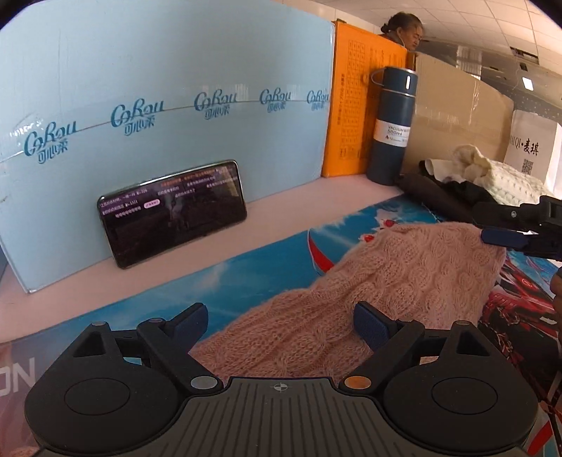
- Report the depth value at the printed mat at column 252, row 267. Measure in centimetres. A rough figure will do. Number only.
= 24
